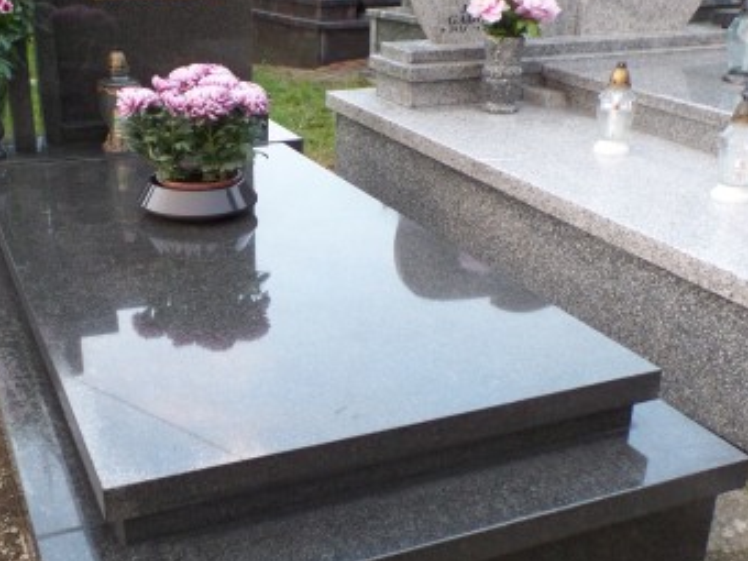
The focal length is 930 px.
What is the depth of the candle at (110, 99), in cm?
281.6
